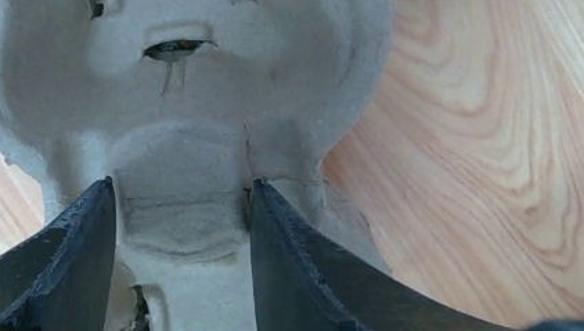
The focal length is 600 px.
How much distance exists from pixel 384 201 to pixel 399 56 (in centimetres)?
5.5

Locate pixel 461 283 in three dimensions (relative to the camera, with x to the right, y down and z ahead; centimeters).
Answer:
(6.4, 4.5, 25.0)

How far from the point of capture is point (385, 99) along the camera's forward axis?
226mm

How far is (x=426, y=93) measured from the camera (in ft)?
0.742

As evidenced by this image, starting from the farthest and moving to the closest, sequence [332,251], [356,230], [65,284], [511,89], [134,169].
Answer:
[511,89], [356,230], [134,169], [332,251], [65,284]

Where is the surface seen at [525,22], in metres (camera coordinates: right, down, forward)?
(0.080, -0.050, 0.221)

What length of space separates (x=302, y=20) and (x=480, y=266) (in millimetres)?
142

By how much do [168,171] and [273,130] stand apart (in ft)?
0.089

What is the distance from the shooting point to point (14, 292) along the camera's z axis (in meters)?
0.077

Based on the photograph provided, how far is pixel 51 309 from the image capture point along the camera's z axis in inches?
2.89

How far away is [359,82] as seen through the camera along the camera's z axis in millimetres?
139

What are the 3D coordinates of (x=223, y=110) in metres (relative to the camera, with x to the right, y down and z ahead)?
(-0.017, -0.014, 0.148)

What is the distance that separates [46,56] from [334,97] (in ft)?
0.240

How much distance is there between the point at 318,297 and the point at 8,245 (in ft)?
0.631

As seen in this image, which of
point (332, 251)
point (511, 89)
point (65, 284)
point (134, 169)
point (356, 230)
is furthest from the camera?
point (511, 89)

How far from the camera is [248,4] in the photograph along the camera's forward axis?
16.4cm

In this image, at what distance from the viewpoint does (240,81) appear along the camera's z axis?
0.155 metres

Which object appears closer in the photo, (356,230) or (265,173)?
(265,173)

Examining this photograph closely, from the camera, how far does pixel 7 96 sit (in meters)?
0.134

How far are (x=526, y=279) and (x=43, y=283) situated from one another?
0.692ft

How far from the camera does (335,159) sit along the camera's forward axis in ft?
0.759

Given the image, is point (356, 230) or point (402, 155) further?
point (402, 155)

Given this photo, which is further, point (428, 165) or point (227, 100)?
point (428, 165)
